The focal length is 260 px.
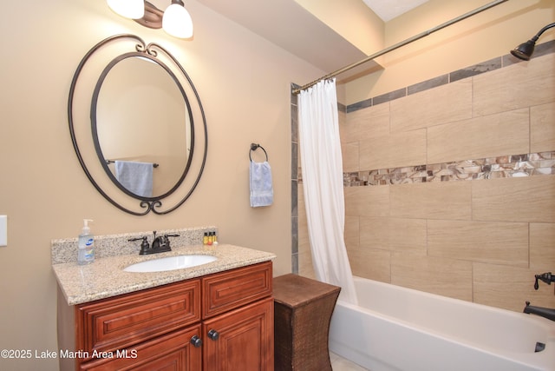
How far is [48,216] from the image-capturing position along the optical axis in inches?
46.1

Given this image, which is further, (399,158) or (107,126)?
(399,158)

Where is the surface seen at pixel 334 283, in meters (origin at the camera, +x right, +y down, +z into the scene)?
(0.45, 0.78, 2.07)

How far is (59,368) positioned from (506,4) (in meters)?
3.42

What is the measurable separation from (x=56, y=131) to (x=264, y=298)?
1.26 m

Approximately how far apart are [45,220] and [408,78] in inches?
108

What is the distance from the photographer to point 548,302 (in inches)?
66.6

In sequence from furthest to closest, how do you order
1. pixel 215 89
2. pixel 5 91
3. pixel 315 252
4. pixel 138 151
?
pixel 315 252 → pixel 215 89 → pixel 138 151 → pixel 5 91

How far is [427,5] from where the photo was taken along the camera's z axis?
224 centimetres

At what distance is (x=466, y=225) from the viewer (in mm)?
1988

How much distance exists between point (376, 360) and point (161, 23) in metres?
2.57

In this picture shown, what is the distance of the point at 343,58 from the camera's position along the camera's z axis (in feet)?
7.75

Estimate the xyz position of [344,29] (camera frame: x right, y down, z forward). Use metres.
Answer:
(0.53, -1.22, 2.03)

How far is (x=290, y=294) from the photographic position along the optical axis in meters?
1.68

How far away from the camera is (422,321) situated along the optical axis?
82.3 inches

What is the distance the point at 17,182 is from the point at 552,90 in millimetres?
2990

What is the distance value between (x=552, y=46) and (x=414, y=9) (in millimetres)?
1086

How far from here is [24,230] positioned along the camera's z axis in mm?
1118

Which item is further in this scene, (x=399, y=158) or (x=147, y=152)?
(x=399, y=158)

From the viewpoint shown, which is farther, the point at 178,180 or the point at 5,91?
the point at 178,180

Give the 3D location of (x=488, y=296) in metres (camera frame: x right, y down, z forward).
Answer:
(1.54, 0.81, 1.90)

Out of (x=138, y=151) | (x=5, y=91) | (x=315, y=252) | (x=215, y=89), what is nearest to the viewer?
(x=5, y=91)

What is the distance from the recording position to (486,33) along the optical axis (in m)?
1.93
